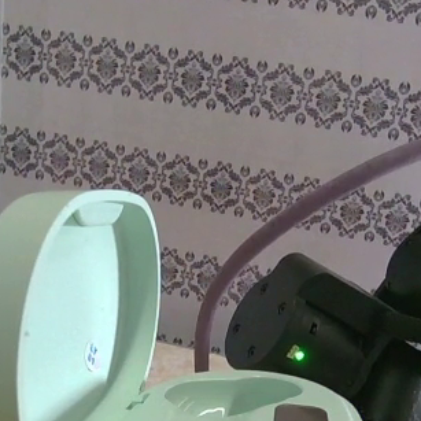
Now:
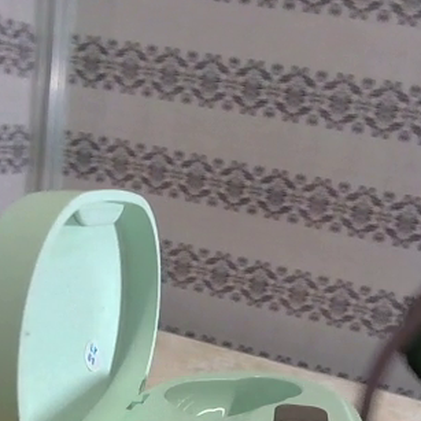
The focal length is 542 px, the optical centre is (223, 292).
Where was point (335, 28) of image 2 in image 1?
[274, 17]
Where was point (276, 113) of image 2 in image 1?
[218, 104]
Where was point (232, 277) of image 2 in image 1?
[180, 273]
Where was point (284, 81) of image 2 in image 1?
[225, 72]
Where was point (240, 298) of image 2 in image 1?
[189, 293]
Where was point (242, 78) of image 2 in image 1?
[182, 69]
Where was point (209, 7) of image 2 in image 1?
out of view
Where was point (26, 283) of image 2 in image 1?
on the gripper
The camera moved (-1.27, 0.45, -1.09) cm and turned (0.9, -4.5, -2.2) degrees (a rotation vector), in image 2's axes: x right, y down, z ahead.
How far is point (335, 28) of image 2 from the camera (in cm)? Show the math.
Match in image 1: (274, 17)
Lens distortion: small
With the camera's turn undone = (274, 17) rotated by (-0.9, 4.5, 2.2) degrees = (327, 28)
Disparity in x = 327 − 335 = -8 px, too small to triangulate
Depth ≈ 67.3 cm
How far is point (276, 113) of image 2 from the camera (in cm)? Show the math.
Match in image 1: (218, 104)
Lens distortion: small
With the camera's turn undone = (218, 104) rotated by (-0.9, 4.5, 2.2) degrees = (268, 114)
Disparity in x = 268 − 276 = -8 px, too small to triangulate
Depth ≈ 72.1 cm
